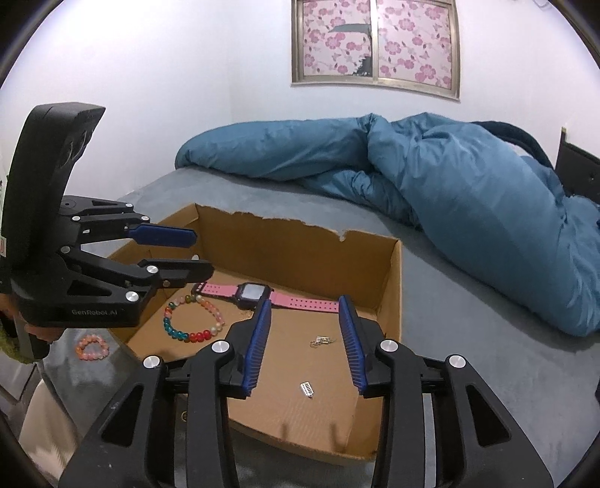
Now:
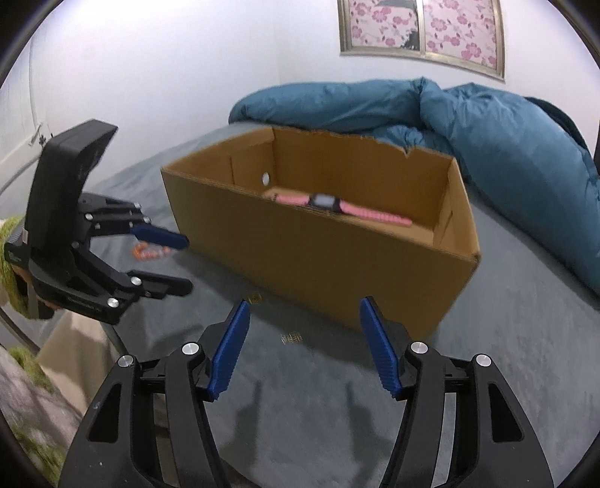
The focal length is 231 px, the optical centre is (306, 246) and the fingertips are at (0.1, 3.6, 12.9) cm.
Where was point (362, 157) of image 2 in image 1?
[291, 240]
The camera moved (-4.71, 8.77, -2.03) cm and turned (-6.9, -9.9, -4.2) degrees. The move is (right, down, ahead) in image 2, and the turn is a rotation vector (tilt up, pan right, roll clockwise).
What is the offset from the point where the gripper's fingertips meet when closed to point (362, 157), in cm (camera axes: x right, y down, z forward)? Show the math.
Match in image 1: (291, 240)
Lens distortion: too large to triangulate
Depth by eye: about 31.1 cm
Right of the camera: about 8.0 cm
Down from the camera: about -12.9 cm
Offset = (right, down, depth) - fingertips = (8.0, -12.9, 31.1) - (0.1, 3.6, 12.9) = (7.9, -16.5, 18.2) cm
Between the fingers? no
